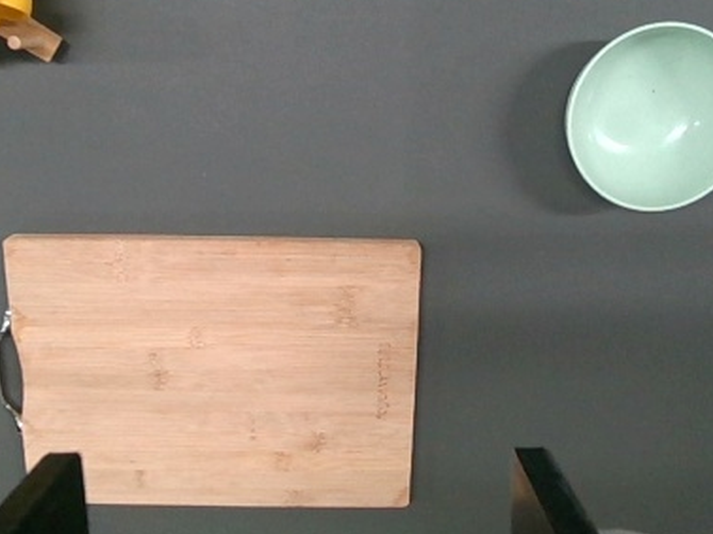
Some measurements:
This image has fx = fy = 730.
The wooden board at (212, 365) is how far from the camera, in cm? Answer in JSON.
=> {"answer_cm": 60.7}
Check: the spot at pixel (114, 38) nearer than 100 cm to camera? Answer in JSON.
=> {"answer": true}
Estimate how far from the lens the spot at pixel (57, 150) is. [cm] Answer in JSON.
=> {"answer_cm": 56.4}
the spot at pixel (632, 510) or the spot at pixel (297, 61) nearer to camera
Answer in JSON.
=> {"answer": "spot at pixel (297, 61)"}
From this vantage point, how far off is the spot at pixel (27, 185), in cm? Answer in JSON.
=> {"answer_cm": 57.1}
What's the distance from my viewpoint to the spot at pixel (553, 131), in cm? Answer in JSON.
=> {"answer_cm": 57.1}
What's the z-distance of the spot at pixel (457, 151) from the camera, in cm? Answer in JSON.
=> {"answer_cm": 57.3}
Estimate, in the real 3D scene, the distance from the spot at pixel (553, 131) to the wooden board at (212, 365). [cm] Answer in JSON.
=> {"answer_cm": 33.4}
